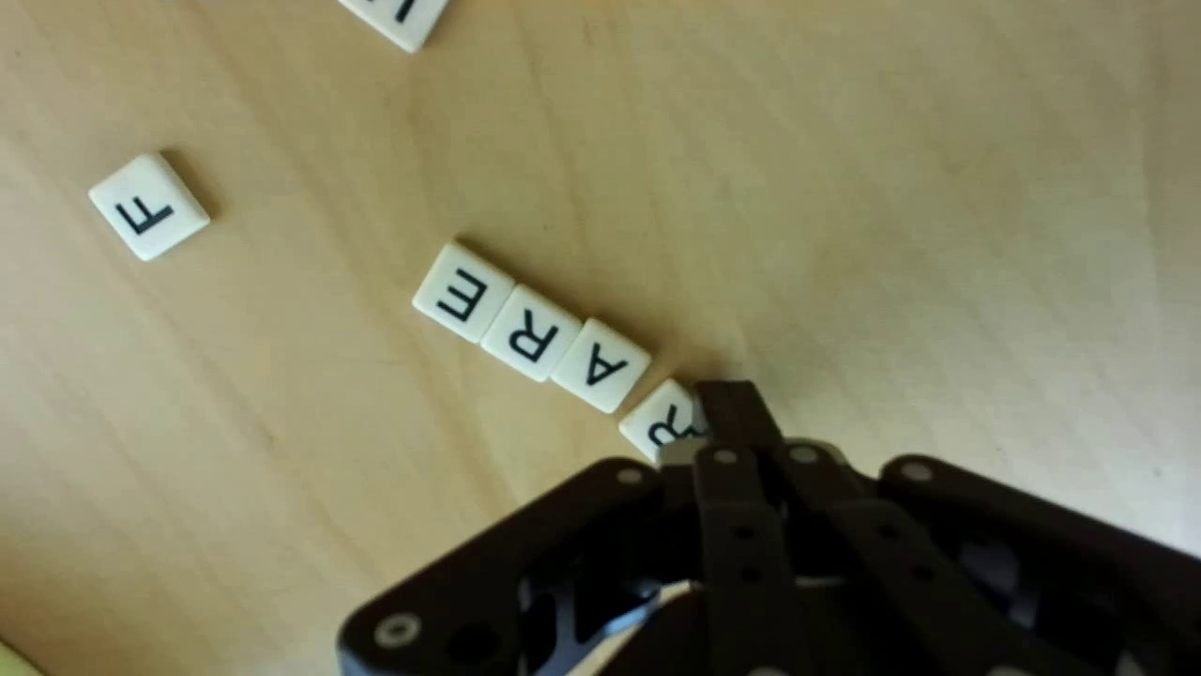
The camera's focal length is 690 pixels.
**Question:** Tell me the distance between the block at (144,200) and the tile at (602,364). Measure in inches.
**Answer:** ~4.3 inches

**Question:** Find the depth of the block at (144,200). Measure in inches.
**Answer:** ~6.0 inches

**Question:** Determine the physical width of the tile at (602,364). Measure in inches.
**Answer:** ~0.7 inches

